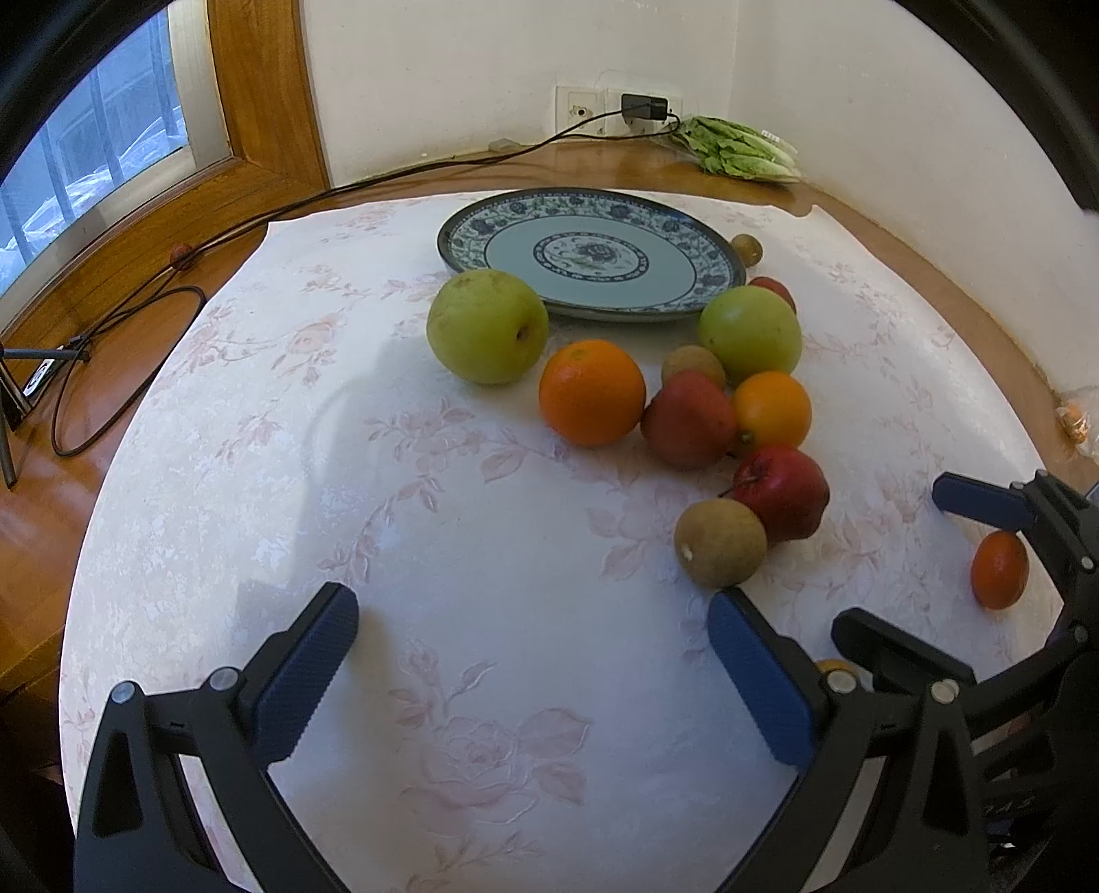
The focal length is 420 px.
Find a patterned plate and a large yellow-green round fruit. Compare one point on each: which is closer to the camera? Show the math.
Patterned plate: at (601, 255), depth ≈ 22.3 cm
Large yellow-green round fruit: at (486, 321), depth ≈ 13.6 cm
Comparison: 13.6 < 22.3
Closer: large yellow-green round fruit
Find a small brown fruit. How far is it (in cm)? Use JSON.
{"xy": [719, 534], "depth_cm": 10.3}
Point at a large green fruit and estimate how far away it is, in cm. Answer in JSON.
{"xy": [749, 327], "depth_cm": 13.9}
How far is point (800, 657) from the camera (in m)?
0.069
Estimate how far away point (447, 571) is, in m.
0.120
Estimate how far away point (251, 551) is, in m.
0.120
